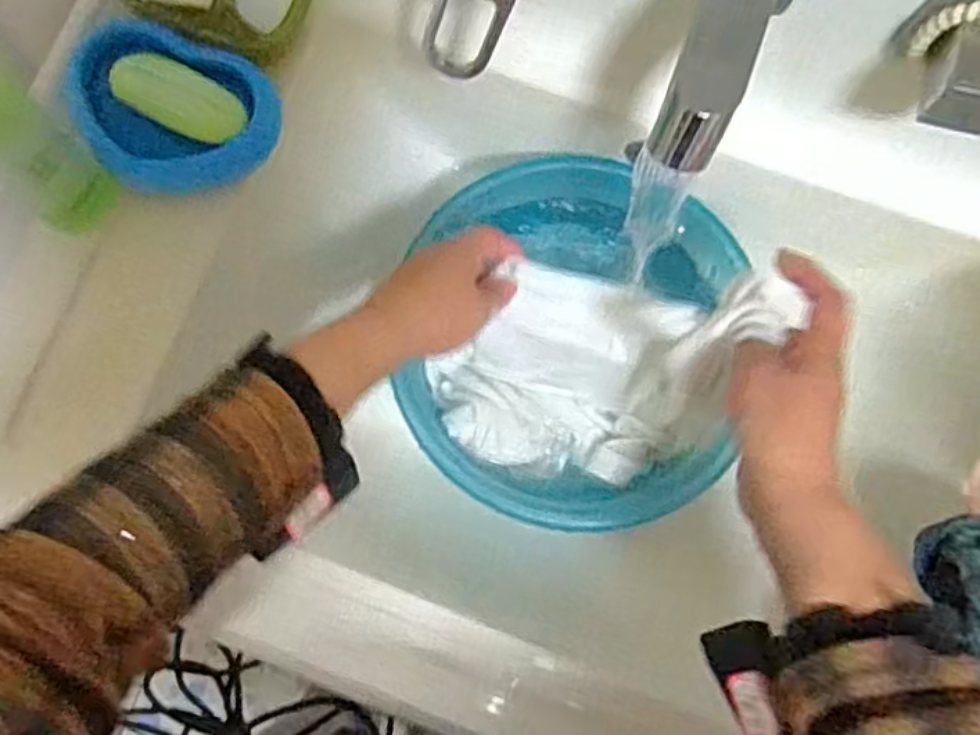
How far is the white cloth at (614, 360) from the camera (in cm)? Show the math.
Edge pixels: (423, 367), (806, 302)
True span: about 24.7 cm
Span in the image = sqrt((806 - 423)^2 + (367 - 302)^2) = 388 px
Focal length: about 790 px
Depth = focal length * true span / span in the image = 790 * 24.7 / 388 = 50.3 cm
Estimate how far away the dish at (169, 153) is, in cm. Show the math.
Edge pixels: (61, 103), (282, 103)
True span: about 13.8 cm
Span in the image = 282 - 61 = 221 px
Depth = focal length * true span / span in the image = 790 * 13.8 / 221 = 49.3 cm
